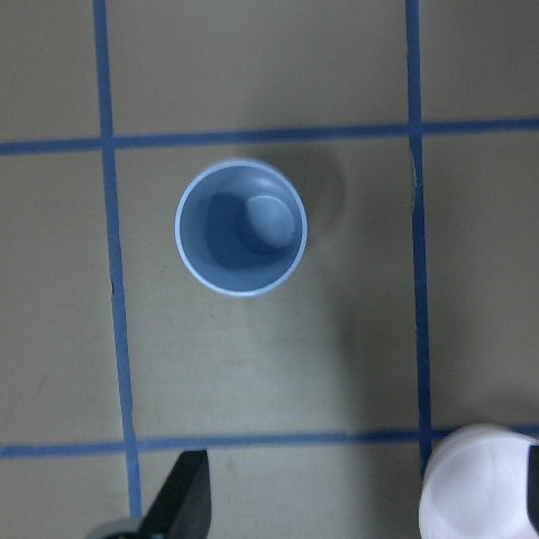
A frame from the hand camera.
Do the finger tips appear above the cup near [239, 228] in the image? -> no
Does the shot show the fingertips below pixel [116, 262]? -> yes
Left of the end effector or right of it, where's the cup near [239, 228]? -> left
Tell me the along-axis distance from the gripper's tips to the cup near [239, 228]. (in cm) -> 23.2 cm
